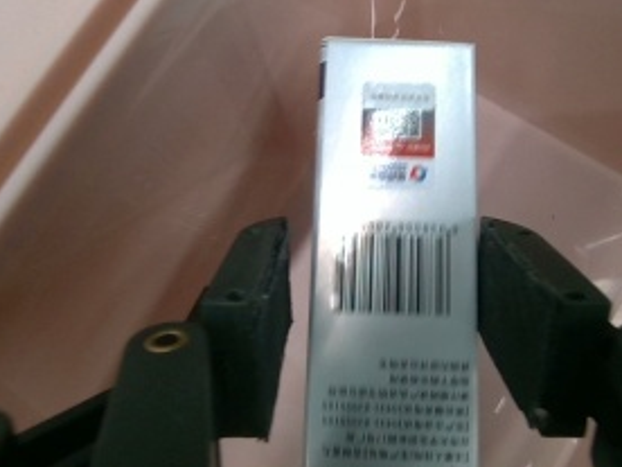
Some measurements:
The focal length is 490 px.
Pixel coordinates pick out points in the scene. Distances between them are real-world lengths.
Point (352, 136) lies at a distance from point (145, 382) of about 62 millimeters.
As the crow flies, point (496, 346) to point (415, 398) is 18 millimeters.
Taking depth into account, point (386, 163) and point (469, 262) are 26 millimeters apart.
The z-distance from the camera to point (415, 398) is 90 millimeters.
Point (391, 373) has a depth from the camera of 91 millimeters.
The range from the camera to point (386, 163) is 99 millimeters.
For point (145, 382) versus point (352, 136), the deeper object is point (352, 136).
Measured from the camera, point (496, 346) is 87 millimeters away.
